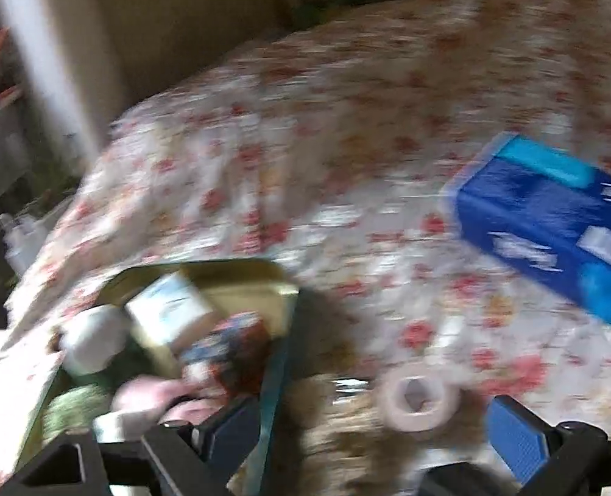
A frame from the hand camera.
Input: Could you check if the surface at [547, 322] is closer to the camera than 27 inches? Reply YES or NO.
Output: YES
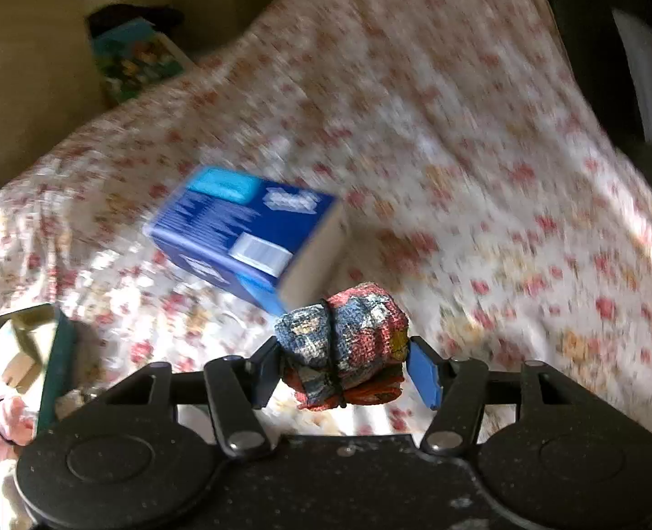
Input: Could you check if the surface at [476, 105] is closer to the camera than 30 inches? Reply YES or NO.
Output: YES
